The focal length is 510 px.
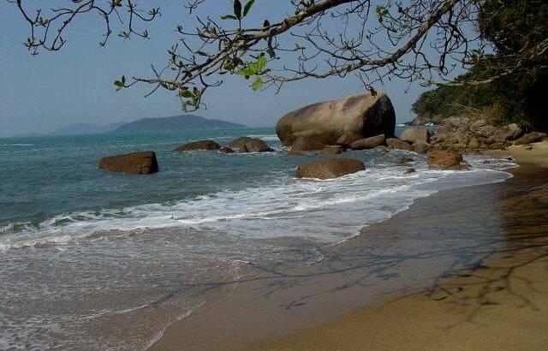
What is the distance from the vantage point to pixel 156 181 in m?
15.2

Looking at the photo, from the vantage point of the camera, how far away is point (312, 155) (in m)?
25.2

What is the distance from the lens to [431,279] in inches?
172

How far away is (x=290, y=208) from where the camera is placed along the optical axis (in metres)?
9.05

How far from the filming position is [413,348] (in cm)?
301

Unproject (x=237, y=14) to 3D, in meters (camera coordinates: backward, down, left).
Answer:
(-2.26, -0.71, 0.16)

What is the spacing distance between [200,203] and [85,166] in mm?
12939

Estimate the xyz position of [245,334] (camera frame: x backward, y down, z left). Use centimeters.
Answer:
(-342, 106, 19)

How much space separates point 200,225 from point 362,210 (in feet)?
9.12

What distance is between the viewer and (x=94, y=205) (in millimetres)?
10711

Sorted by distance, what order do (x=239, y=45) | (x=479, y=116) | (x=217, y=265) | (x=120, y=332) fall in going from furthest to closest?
(x=479, y=116), (x=217, y=265), (x=120, y=332), (x=239, y=45)

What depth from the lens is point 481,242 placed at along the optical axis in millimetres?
5594

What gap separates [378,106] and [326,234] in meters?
22.8

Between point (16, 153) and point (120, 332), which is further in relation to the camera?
point (16, 153)

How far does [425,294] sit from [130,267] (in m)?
2.99

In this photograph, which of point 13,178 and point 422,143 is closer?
point 13,178

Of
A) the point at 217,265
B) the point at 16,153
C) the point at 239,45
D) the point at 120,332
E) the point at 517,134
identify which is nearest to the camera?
the point at 239,45

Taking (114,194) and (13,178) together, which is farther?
(13,178)

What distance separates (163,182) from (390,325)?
11908 mm

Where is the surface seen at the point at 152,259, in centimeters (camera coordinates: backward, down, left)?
(-559, 92, 133)

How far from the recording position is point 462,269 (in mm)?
4582

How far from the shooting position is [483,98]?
23406mm

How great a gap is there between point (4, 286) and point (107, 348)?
205 cm
